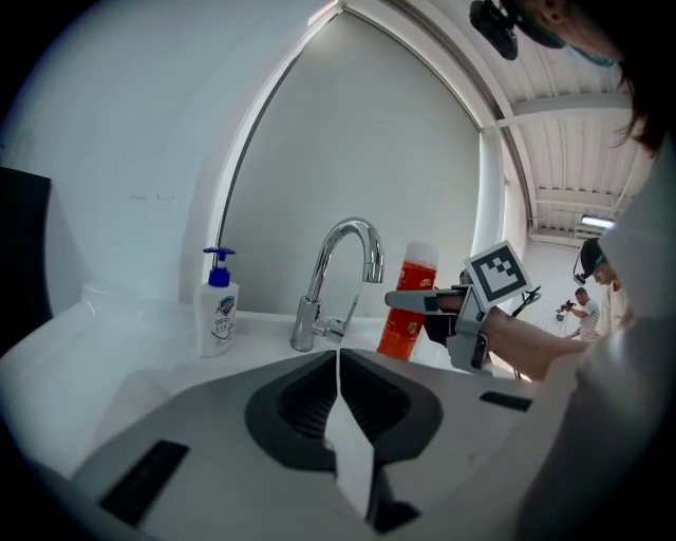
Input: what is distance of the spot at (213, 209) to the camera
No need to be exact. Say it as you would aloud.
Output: Thirty-two centimetres
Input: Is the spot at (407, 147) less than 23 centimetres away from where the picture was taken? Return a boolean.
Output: False
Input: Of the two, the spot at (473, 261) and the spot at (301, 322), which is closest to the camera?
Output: The spot at (473, 261)
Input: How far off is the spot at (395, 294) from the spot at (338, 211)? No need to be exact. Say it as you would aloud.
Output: Thirty-six centimetres
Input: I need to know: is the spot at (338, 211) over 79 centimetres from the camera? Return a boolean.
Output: False
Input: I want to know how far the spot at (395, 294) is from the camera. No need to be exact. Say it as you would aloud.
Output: Twenty-three centimetres
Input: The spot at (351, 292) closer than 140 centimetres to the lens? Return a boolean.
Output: True
